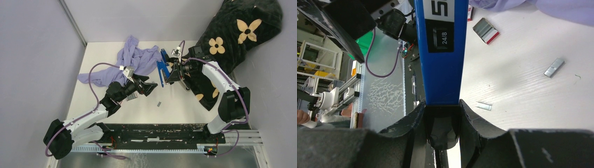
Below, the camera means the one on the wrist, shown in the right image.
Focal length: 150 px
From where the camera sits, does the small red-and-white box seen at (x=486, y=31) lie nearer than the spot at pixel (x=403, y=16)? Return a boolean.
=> true
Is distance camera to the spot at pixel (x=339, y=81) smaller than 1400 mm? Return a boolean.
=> false
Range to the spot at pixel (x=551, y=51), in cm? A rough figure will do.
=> 29 cm
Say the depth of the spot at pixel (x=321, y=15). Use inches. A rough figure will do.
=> 6 in
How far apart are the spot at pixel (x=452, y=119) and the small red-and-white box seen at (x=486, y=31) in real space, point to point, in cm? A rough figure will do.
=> 33 cm
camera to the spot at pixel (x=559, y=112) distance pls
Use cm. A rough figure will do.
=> 26 cm
